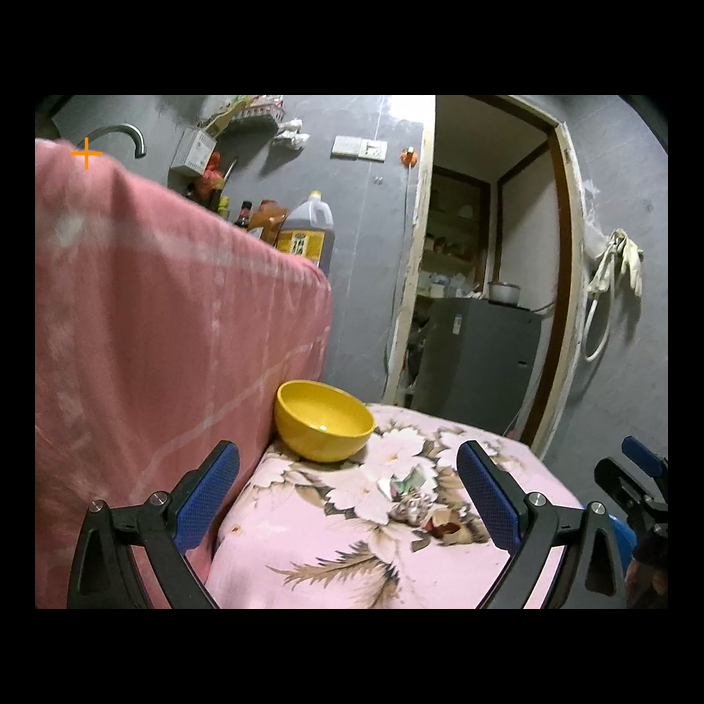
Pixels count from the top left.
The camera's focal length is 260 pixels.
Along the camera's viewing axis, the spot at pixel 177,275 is 9.0 centimetres out.
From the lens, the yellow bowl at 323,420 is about 38.7 centimetres away.
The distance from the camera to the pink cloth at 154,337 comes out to 8.5 centimetres.
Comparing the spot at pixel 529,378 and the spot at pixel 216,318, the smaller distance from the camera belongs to the spot at pixel 216,318.
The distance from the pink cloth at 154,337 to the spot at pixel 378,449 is 33.2 centimetres.
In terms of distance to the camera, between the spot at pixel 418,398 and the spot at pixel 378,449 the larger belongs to the spot at pixel 418,398.
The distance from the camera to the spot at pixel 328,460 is 29.4 centimetres.
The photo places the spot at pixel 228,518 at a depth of 18.5 centimetres.
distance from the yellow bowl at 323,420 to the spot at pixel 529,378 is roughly 124.1 centimetres
